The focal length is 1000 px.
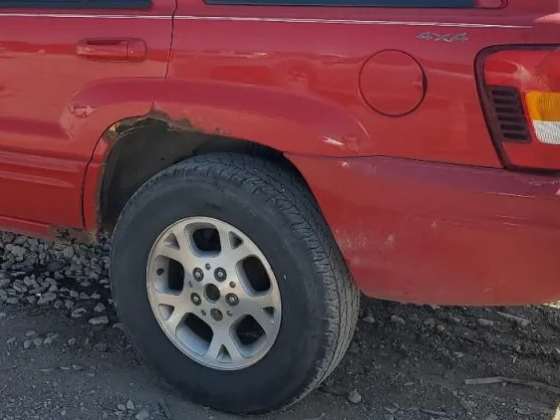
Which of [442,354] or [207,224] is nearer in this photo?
[207,224]

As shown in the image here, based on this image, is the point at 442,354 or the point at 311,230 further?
the point at 442,354

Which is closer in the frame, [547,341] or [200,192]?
[200,192]

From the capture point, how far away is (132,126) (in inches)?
137

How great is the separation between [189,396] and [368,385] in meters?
0.66

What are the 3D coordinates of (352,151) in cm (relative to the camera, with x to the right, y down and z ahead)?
(22, -18, 311)

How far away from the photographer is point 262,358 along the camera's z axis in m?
3.40

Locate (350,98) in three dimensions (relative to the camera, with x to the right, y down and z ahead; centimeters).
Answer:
(21, -34, 307)

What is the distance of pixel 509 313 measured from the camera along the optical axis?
437cm

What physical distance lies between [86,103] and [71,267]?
1.42 m

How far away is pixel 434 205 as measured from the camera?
3042 millimetres

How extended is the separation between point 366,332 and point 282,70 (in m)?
1.41

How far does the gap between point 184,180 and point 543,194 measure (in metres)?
1.14

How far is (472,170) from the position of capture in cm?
300

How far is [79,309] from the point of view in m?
4.31

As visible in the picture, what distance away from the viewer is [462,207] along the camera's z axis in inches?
118

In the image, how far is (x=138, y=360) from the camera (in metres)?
3.91

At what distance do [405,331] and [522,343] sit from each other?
452 millimetres

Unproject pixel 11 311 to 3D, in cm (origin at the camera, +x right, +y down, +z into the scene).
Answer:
(-116, 44, 429)

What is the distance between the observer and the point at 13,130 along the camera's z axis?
3.70m

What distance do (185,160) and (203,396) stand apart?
826 mm
